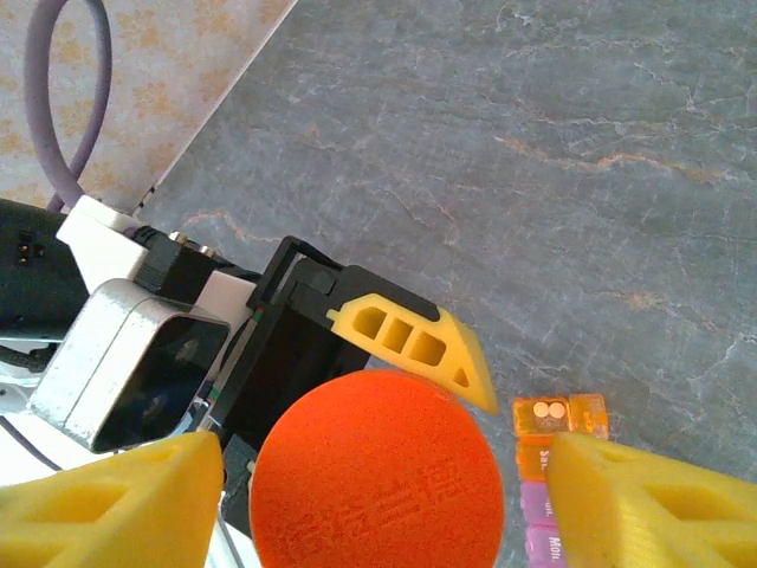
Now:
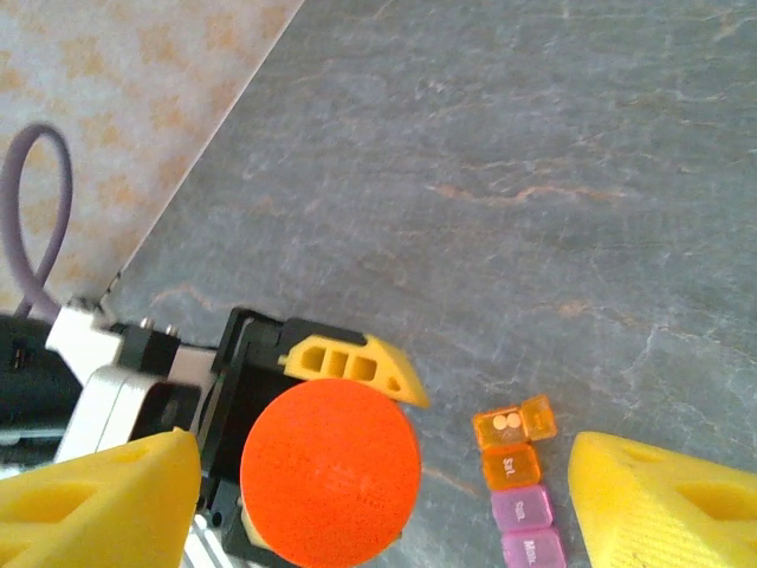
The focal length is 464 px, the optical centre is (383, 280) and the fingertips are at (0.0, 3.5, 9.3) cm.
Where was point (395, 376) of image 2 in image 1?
[465, 368]
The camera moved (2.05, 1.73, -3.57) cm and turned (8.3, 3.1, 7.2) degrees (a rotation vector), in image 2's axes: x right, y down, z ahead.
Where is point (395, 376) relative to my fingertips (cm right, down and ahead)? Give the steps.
In image 1: (465, 368)
Lens distortion: small
With the camera's turn undone = (465, 368) rotated by (-8.3, -3.1, -7.2) degrees = (457, 429)
Disparity in x = 457 - 395 = 62 px
Pixels from centre = 457 - 383 = 74 px
Depth = (focal length * move right - pixels from centre * move ahead) / disparity = (464 * 2.05 - 74 * (-3.57)) / 62 = (951.2 - (-264.18)) / 62 = 1215.38 / 62 = 19.6 cm
Right of the camera = (x - centre x) * depth / focal length = (395 - 383) * 19.6 / 464 = 0.5 cm
Down from the camera = (y - centre y) * depth / focal length = (376 - 280) * 19.6 / 464 = 4.1 cm
From the fingertips = (right, down, depth) - fingertips = (0.5, 4.1, 19.6) - (0.0, 3.5, 9.3) = (0.5, 0.6, 10.3) cm
Would closing now pinch that exact spot? no
